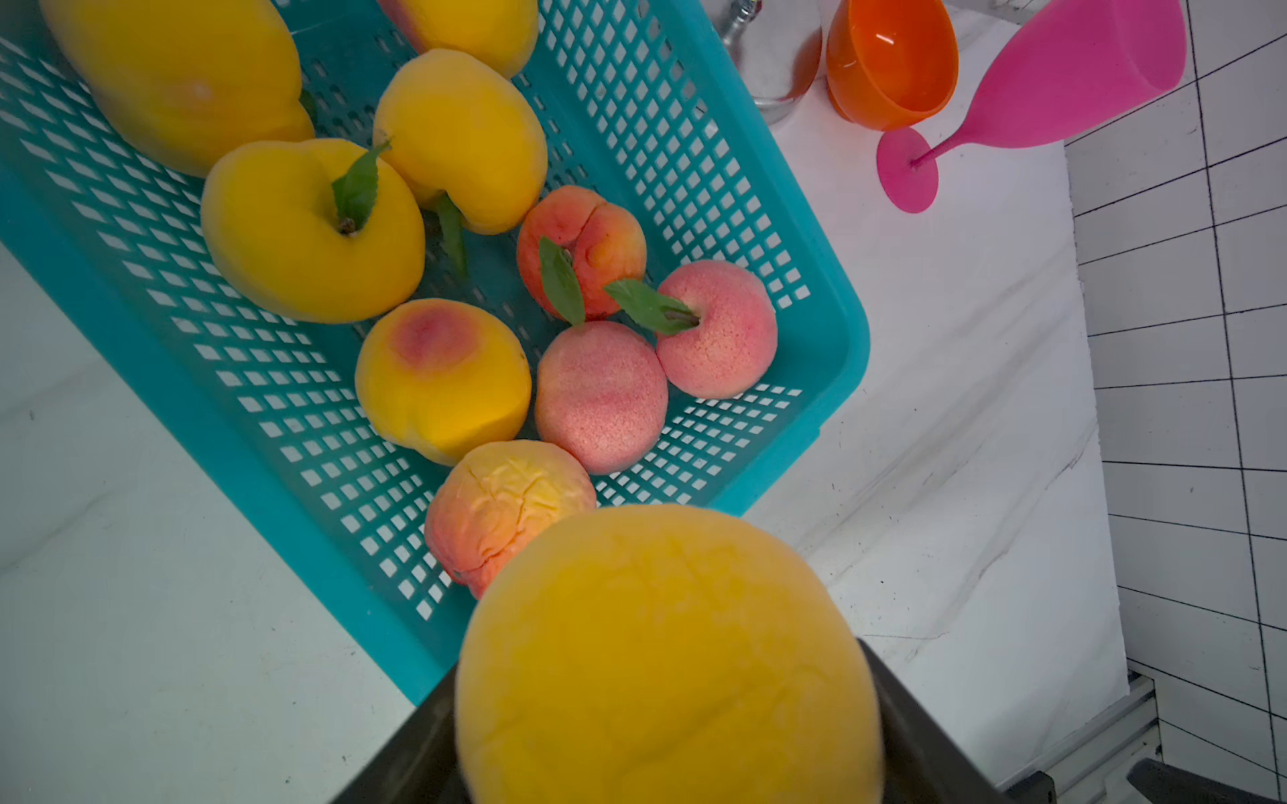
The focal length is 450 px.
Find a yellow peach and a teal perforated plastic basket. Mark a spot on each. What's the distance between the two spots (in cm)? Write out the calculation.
Yellow peach: pixel (444, 375), depth: about 19.6 cm
Teal perforated plastic basket: pixel (627, 82), depth: about 25.8 cm
Difference in the image plane: about 17.7 cm
Depth difference = 25.8 - 19.6 = 6.2 cm
Straight-line distance = sqrt(difference in the image plane^2 + depth difference^2) = sqrt(17.7^2 + 6.2^2) = 18.8 cm
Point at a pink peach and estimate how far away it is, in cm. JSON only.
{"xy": [717, 358], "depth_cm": 23.2}
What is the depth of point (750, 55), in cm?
32.3
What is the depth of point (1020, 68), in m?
0.289
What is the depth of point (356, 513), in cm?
17.4
